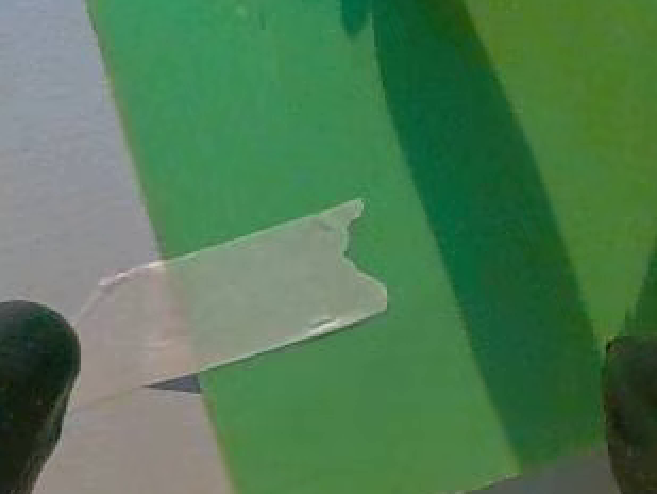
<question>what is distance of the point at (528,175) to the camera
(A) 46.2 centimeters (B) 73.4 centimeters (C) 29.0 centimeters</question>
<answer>C</answer>
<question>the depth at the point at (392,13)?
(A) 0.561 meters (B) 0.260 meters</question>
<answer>B</answer>
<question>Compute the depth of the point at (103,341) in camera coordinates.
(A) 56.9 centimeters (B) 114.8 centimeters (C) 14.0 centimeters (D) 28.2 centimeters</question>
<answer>D</answer>
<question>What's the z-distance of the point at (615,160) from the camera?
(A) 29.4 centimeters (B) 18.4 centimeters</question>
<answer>A</answer>
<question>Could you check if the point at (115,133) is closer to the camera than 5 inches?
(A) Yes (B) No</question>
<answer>B</answer>
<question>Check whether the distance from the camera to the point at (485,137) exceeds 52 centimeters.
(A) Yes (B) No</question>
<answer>B</answer>
